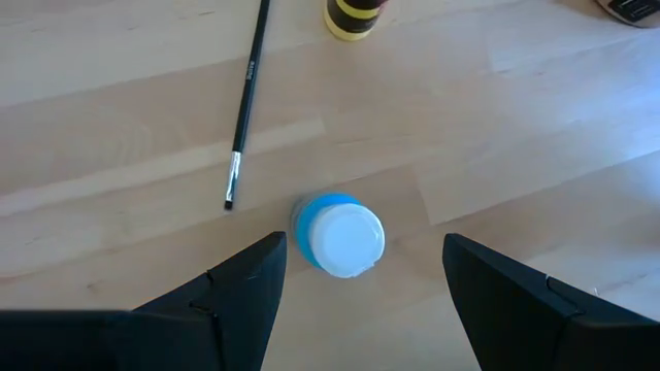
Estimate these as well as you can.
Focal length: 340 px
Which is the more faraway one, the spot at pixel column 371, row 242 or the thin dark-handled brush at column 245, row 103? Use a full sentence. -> Seen from the camera, of the spot at pixel column 371, row 242 and the thin dark-handled brush at column 245, row 103 the further one is the thin dark-handled brush at column 245, row 103.
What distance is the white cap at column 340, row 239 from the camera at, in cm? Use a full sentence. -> The estimated depth of the white cap at column 340, row 239 from the camera is 12.0 centimetres.
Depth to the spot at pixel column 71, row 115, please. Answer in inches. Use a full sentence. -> The spot at pixel column 71, row 115 has a depth from the camera of 7.5 inches.
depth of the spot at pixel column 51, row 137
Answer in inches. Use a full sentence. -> The camera is separated from the spot at pixel column 51, row 137 by 7.4 inches.
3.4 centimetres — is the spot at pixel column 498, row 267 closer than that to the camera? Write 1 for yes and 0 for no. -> 0
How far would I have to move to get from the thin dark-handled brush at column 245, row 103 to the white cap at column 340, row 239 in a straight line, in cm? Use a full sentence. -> distance from the thin dark-handled brush at column 245, row 103 to the white cap at column 340, row 239 is roughly 12.6 centimetres
